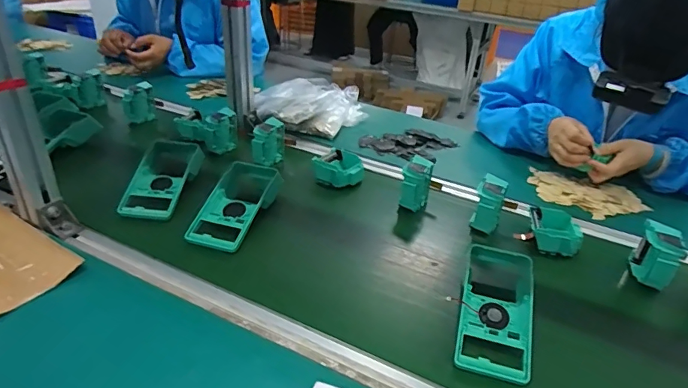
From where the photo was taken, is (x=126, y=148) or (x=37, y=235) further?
(x=126, y=148)

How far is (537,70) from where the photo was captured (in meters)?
1.023

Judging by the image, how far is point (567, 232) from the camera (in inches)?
28.16

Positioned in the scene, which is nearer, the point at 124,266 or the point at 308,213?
the point at 124,266

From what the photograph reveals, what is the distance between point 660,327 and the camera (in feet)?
2.083

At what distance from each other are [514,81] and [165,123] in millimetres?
804

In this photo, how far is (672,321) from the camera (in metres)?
0.641

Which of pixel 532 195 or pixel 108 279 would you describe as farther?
pixel 532 195

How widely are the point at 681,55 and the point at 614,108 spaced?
0.261 metres

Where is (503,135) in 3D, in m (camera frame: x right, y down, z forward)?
(0.356, -0.131, 1.036)

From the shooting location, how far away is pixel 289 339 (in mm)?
527

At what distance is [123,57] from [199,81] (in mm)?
269

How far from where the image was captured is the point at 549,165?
985 millimetres

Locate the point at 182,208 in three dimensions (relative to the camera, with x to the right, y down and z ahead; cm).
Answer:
(-25.5, 2.3, 73.6)

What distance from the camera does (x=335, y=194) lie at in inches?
34.04

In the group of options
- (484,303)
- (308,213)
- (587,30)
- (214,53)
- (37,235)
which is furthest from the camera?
(214,53)

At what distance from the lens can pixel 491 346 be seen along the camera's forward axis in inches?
20.76

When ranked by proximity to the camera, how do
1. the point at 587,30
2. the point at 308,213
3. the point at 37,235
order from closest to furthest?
the point at 37,235
the point at 308,213
the point at 587,30

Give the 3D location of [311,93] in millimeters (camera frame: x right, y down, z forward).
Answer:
(-72, -224, 1039)

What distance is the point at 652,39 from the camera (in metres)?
0.704

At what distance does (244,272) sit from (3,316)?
356 millimetres

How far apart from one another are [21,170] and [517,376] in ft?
2.197

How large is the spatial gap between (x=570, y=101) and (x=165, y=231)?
85.0 cm
